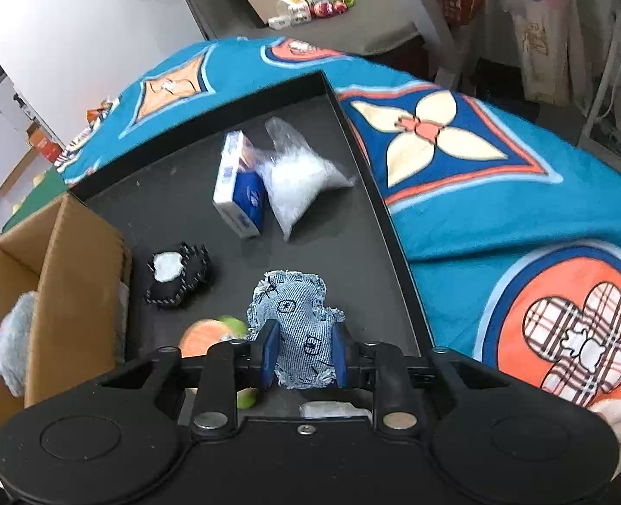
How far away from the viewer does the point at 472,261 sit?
210mm

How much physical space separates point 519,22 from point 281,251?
590mm

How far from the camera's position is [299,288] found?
152 millimetres

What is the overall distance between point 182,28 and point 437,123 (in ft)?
5.392

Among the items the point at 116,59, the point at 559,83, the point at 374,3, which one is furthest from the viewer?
the point at 116,59

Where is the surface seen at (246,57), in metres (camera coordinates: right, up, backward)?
(-0.100, 0.307, -0.434)

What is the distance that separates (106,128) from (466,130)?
58.0 cm

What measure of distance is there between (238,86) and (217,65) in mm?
105

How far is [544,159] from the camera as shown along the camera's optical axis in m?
0.223

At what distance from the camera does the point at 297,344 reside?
14.4cm

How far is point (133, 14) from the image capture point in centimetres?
104.1

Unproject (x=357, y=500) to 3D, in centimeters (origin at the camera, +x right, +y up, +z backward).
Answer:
(0.7, -3.8, -3.8)

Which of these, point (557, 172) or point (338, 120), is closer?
point (557, 172)

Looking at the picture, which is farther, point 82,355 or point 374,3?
point 374,3

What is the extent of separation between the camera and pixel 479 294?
19.9 cm

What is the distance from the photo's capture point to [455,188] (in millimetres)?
237

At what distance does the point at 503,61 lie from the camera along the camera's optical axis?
0.570 meters

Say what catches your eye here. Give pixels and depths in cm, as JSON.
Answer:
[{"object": "burger plush", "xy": [198, 339], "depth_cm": 19.2}, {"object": "box", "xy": [73, 259], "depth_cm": 19.5}, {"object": "black pouch", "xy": [179, 279], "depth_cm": 24.0}, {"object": "black tray", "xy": [177, 190], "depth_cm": 31.4}, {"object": "tissue pack", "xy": [239, 188], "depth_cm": 22.7}, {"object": "denim toy", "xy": [295, 320], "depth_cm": 14.7}]
